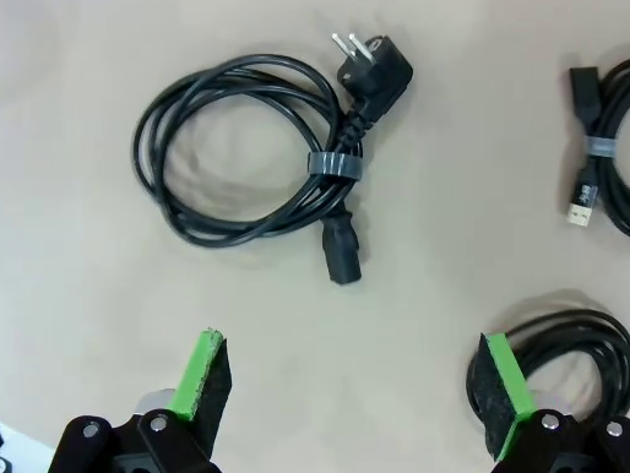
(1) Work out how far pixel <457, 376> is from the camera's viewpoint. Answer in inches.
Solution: Roughly 11.5 inches from the viewpoint.
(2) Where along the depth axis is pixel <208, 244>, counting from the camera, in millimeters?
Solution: I'd say 278 millimeters.
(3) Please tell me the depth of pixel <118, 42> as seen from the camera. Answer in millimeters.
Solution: About 274 millimeters.
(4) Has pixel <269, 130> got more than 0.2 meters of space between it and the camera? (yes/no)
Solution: Yes
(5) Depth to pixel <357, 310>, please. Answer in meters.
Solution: That's 0.291 meters.
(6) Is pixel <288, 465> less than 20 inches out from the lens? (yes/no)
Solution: Yes
